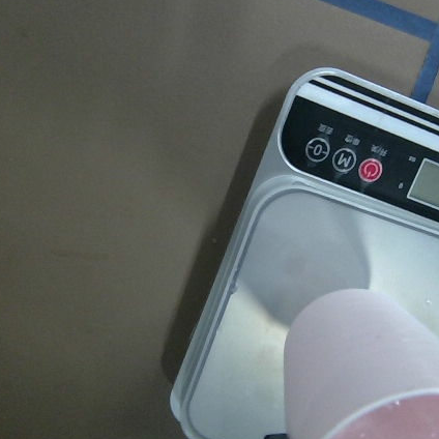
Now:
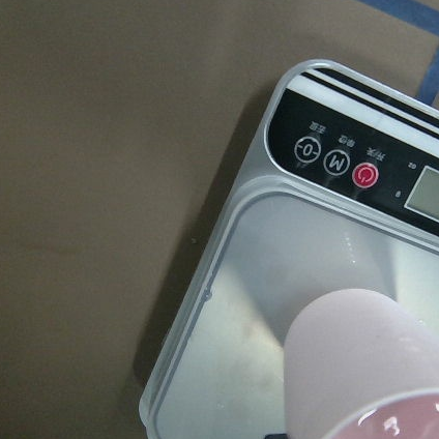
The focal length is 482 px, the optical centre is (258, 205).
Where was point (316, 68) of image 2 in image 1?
[322, 76]
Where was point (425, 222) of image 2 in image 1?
[425, 209]
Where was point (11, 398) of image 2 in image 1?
[48, 400]
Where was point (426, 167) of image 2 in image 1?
[424, 159]
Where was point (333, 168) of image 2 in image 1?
[341, 165]
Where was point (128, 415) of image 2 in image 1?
[160, 409]
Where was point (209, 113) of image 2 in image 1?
[224, 121]
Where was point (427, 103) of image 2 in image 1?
[421, 101]
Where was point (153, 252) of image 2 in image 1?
[177, 253]
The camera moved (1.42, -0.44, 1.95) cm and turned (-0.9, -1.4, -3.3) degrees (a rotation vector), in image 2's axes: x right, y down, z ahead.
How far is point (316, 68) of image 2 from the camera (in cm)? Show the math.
In image 1: (322, 76)
Lens distortion: small
Corrected for the turn = (322, 76) rotated by (0.9, 1.4, 3.3) degrees = (342, 72)
Parallax in x = 342 - 316 = 26 px
Pixels from centre = 342 - 258 = 84 px
Depth = (focal length * move right - pixels from centre * move ahead) / parallax = (482 * 1.42 - 84 * 1.95) / 26 = (684.44 - 163.8) / 26 = 520.64 / 26 = 20.0 cm
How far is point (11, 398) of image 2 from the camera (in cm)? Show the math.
In image 1: (48, 400)
Lens distortion: small
Corrected for the turn = (48, 400) rotated by (0.9, 1.4, 3.3) degrees = (53, 377)
Parallax in x = 53 - 11 = 42 px
Pixels from centre = 53 - 258 = -205 px
Depth = (focal length * move right - pixels from centre * move ahead) / parallax = (482 * 1.42 - (-205) * 1.95) / 42 = (684.44 - (-399.75)) / 42 = 1084.19 / 42 = 25.8 cm
